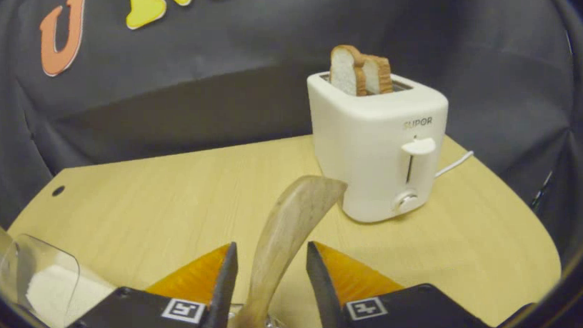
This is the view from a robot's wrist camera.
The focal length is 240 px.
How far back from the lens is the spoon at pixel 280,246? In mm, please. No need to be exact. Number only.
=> 109
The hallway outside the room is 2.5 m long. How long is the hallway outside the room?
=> The hallway is 2.5 m long.
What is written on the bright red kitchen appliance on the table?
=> The appliance is white, not red, and it reads SUPOR.
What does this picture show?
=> A gripper holds a curved wooden utensil over a light wooden table, with a white toaster holding bread slices near a dark backdrop.
